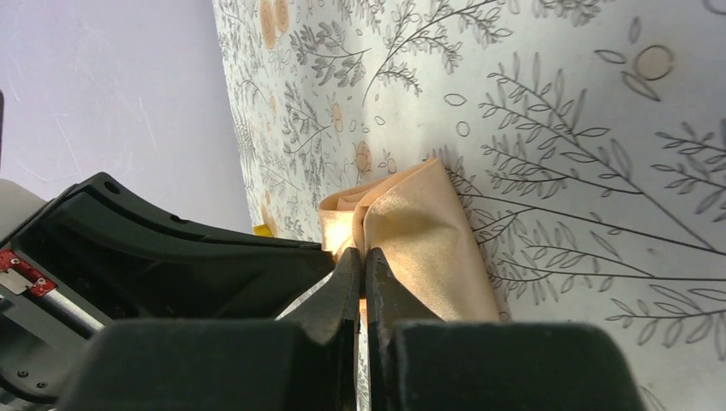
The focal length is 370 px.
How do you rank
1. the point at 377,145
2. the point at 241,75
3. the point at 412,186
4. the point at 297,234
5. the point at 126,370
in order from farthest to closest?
the point at 241,75 → the point at 297,234 → the point at 377,145 → the point at 412,186 → the point at 126,370

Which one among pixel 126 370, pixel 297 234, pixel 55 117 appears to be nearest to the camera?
pixel 126 370

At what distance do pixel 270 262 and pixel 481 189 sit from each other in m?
0.108

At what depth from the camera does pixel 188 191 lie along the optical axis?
1.957ft

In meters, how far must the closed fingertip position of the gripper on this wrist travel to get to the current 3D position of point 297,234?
0.238

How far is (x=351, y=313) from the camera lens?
8.4cm

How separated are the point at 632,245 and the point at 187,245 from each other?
6.59 inches

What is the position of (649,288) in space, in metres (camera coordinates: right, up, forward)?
(0.071, -0.020, 0.092)

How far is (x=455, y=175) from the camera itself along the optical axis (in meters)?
0.146

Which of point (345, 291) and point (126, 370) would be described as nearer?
point (126, 370)

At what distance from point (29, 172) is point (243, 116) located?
30.5cm

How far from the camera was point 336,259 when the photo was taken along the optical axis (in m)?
0.195

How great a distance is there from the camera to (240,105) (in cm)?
48.0

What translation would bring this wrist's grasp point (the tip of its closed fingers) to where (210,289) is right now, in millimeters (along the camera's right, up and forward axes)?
(-74, -20, 27)

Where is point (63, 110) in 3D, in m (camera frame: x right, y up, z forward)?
(-0.405, 0.132, 0.489)

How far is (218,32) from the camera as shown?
1.588ft

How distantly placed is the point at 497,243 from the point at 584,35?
71 millimetres

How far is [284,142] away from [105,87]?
344 millimetres

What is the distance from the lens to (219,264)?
17.4cm

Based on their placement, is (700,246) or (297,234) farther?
(297,234)

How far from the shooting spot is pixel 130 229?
15.7 centimetres

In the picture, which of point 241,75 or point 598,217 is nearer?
point 598,217

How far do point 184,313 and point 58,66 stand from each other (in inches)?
19.26

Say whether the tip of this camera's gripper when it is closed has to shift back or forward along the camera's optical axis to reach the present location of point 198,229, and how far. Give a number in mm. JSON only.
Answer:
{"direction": "forward", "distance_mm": 36}

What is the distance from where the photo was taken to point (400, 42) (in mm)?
156

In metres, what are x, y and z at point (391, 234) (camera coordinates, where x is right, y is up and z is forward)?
(0.009, -0.009, 0.140)

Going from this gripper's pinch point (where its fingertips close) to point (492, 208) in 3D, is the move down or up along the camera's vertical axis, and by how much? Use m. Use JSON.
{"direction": "up", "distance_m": 0.019}
